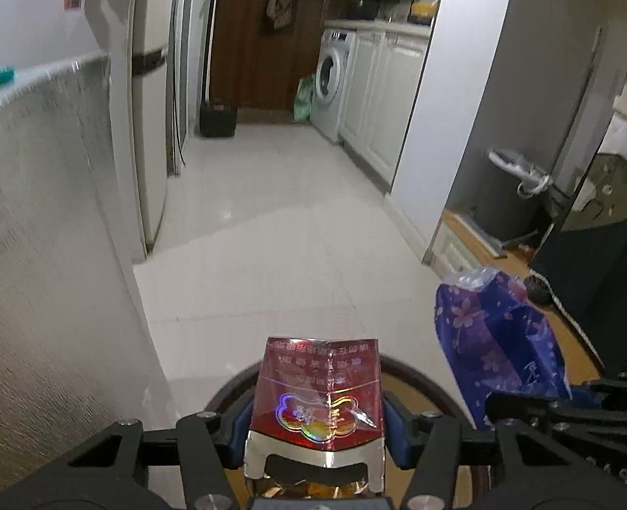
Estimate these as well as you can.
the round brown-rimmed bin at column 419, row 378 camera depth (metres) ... 0.321
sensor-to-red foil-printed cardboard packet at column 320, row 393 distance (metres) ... 0.131
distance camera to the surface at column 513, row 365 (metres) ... 0.164
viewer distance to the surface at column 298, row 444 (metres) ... 0.112
